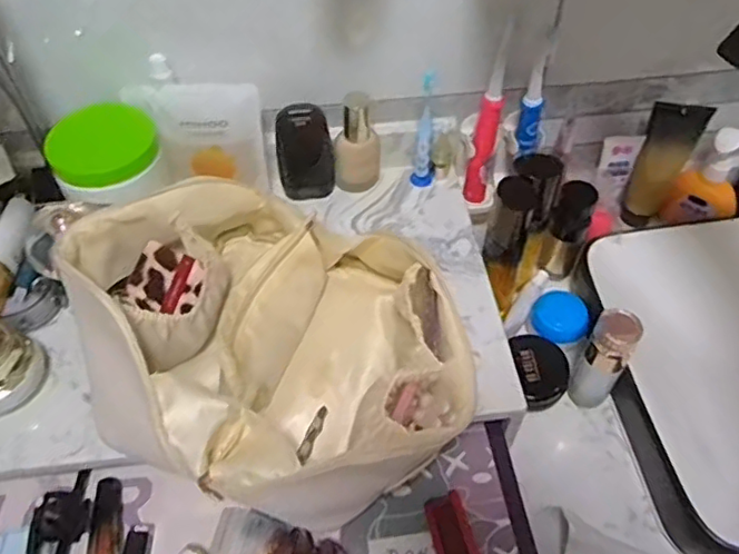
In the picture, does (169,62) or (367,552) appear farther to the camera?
(169,62)

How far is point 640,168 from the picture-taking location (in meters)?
0.734

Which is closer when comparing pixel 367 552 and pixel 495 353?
pixel 367 552

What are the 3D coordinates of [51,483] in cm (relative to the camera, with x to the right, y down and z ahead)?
(-24.5, 15.9, 51.0)

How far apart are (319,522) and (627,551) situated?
258 millimetres

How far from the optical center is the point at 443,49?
591 mm

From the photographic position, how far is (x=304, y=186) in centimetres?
65.0

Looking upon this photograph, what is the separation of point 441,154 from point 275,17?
0.711ft

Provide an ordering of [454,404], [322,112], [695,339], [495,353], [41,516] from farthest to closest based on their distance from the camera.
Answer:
1. [695,339]
2. [322,112]
3. [495,353]
4. [41,516]
5. [454,404]

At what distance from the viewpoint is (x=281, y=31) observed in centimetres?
56.9

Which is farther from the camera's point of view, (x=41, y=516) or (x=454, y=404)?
(x=41, y=516)

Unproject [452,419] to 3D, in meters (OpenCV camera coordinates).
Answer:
(0.054, 0.093, 0.432)

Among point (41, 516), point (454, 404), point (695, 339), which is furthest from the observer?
point (695, 339)

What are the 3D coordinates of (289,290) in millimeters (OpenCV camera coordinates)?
(-68, 12, 557)

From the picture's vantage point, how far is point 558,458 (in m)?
0.608

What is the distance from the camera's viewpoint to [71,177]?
1.797 ft

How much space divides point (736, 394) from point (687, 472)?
192mm

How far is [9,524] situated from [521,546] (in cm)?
38.7

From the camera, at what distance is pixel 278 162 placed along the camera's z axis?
646 mm

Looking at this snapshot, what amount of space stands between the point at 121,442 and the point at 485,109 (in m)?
0.443

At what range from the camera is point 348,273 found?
605 mm

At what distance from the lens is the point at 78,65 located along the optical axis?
549 mm

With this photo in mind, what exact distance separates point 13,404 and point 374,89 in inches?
16.25
